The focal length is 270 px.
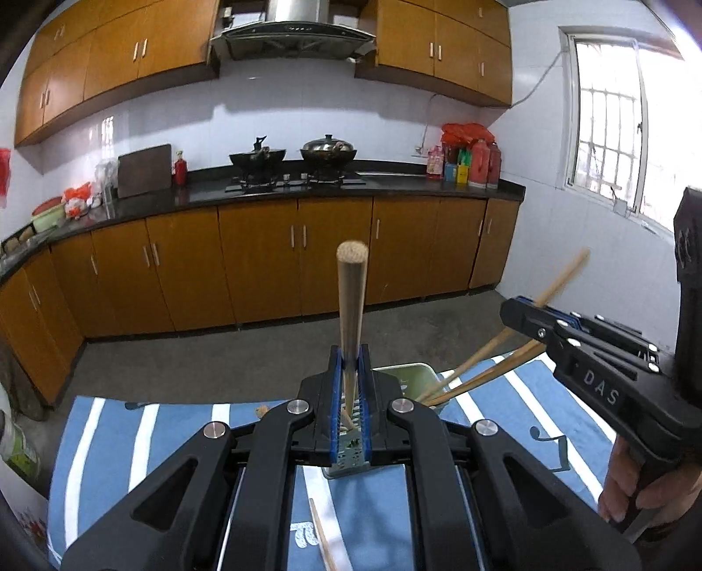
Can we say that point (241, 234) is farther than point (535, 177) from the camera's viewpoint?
No

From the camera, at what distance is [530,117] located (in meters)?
1.31

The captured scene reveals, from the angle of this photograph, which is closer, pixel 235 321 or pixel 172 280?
pixel 172 280

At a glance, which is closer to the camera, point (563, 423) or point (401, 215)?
point (563, 423)

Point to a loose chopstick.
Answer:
(321, 537)

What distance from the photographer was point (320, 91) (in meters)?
1.42

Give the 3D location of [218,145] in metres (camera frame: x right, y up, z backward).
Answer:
(-0.823, 0.873, -1.390)

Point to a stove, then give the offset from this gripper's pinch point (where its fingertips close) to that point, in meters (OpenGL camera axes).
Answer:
[295,183], offset (-0.277, 0.547, -1.148)

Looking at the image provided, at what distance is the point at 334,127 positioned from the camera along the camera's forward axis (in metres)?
1.56

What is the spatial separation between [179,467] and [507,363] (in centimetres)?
22.1

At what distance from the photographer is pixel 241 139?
142.2 cm

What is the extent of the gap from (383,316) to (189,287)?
1.12 meters

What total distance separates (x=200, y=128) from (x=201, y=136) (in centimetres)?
5.6

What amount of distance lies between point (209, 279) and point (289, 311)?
47.8 cm

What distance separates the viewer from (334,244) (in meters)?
1.37

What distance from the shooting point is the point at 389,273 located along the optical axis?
1566mm

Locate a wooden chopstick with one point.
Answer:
(351, 299)

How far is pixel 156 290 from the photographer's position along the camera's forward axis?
115.4cm

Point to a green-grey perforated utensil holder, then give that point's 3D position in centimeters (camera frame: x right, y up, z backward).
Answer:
(406, 374), at (6.2, -9.8, -28.5)

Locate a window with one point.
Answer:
[610,110]

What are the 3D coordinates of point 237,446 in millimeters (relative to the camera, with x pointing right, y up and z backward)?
(-31, -44, -60)

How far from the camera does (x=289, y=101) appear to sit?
1394mm
